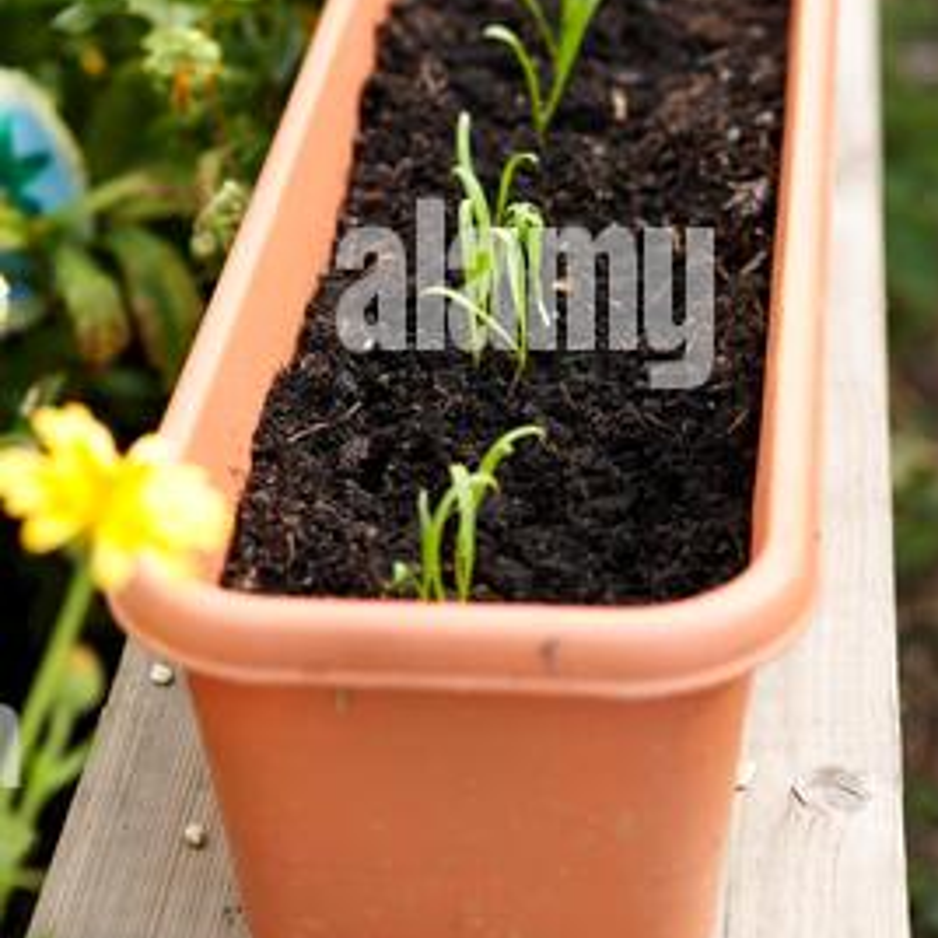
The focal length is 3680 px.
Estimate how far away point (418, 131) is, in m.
1.353
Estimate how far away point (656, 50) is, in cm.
142.9
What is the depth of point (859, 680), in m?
1.217
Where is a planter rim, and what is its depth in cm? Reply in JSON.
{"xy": [785, 407], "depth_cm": 109.0}
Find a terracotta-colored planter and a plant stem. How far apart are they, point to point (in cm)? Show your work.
Terracotta-colored planter: at (495, 701), depth ~ 102.3 cm
Plant stem: at (54, 659), depth ~ 95.3 cm
Gap in the image plane ~ 11.5 cm
Depth gap = 102.3 - 95.3 = 7.0 cm
Total distance = sqrt(gap in the image plane**2 + depth gap**2) = sqrt(11.5**2 + 7.0**2) = 13.5 cm
